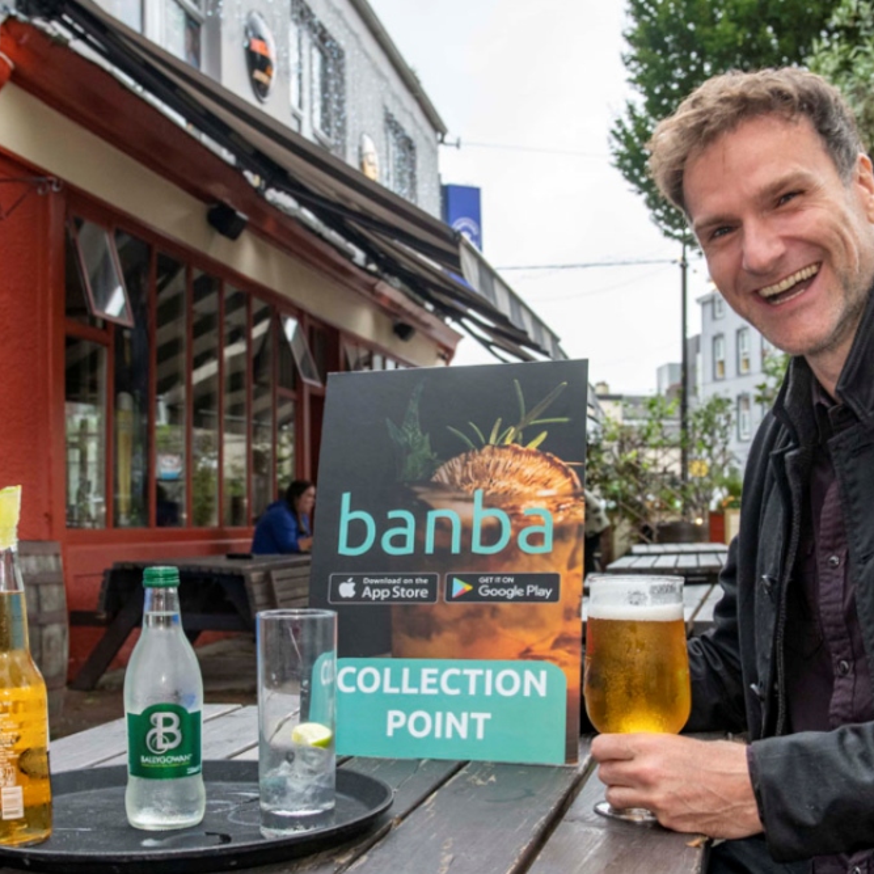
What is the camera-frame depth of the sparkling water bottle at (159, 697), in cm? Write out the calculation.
Edge pixels: (159, 565), (166, 830)
Physical span across the view ≈ 28.6 cm
Span in the image = √((166 - 159)² + (830 - 565)²) = 265 px
Focal length ≈ 1140 px
Distance = focal length × physical span / span in the image = 1140 × 28.6 / 265 = 123.0 cm
